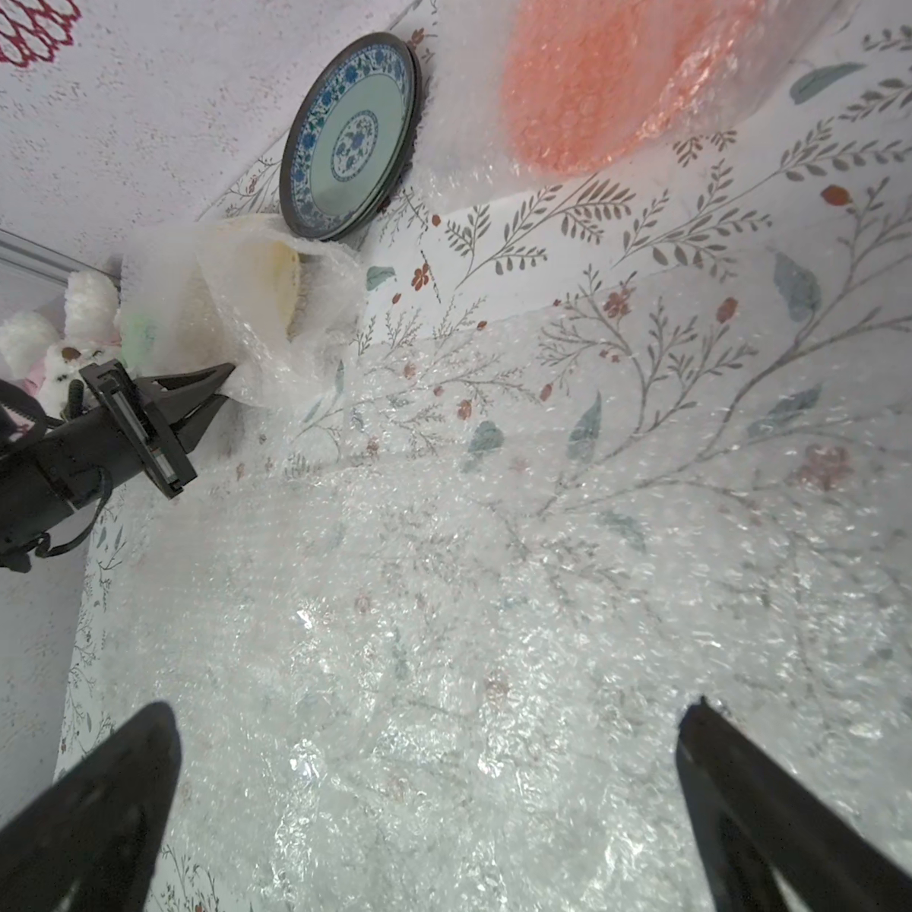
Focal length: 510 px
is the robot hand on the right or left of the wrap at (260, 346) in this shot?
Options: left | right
right
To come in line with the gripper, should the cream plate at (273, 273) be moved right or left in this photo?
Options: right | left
right
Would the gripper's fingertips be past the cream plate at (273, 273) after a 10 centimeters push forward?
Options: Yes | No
No
